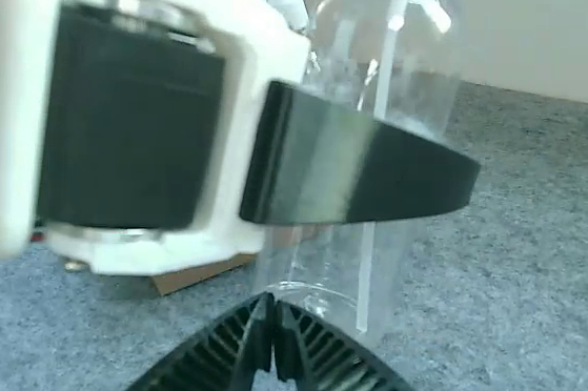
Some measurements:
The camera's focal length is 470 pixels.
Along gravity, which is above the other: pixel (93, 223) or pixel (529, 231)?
pixel (93, 223)

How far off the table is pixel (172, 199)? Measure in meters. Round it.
0.16

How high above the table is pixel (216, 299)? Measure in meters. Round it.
0.00

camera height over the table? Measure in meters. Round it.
0.20

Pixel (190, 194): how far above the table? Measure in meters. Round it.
0.16

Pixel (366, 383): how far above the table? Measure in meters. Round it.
0.12

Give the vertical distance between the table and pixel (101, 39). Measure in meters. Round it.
0.18

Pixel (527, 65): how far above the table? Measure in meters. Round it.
0.02

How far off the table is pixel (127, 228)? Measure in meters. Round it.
0.16

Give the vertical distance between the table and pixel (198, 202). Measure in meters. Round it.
0.16

